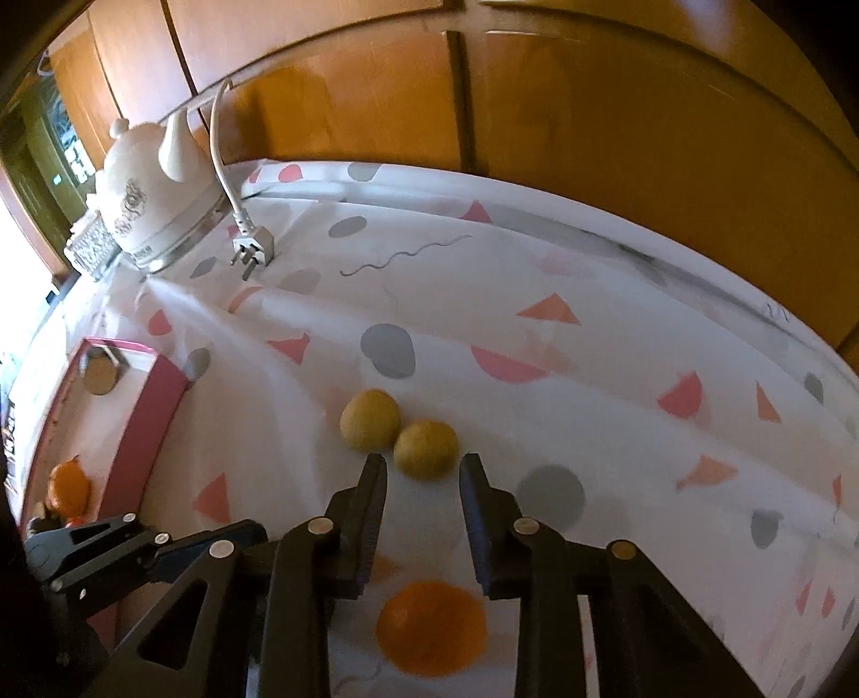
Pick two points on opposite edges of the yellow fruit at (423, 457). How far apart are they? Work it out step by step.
True span ≈ 2.6 cm
Endpoints: (416, 480), (437, 420)
Span in the image = √((437 - 416)² + (480 - 420)²) = 64 px
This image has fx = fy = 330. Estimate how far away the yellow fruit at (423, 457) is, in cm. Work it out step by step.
Distance from the camera = focal length · true span / span in the image = 330 · 2.6 / 64 = 13.4 cm
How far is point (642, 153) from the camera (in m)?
0.142
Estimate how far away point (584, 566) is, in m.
0.064
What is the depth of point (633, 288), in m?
0.170
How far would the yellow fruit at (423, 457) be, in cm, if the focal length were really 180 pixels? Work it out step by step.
Distance from the camera = focal length · true span / span in the image = 180 · 2.6 / 64 = 7.3 cm
